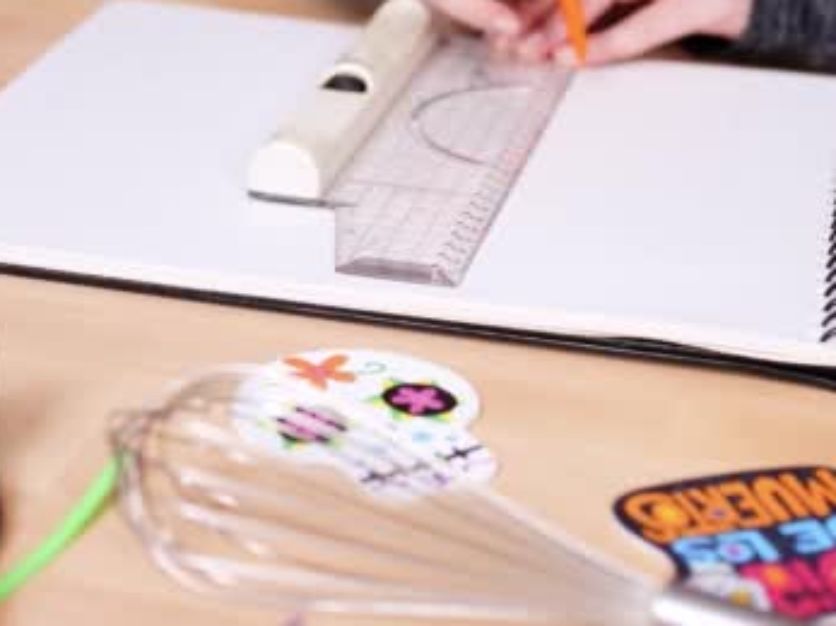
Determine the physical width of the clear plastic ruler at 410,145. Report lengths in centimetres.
approximately 9.2 cm

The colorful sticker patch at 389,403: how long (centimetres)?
approximately 8.4 cm

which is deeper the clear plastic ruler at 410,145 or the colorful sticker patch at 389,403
the clear plastic ruler

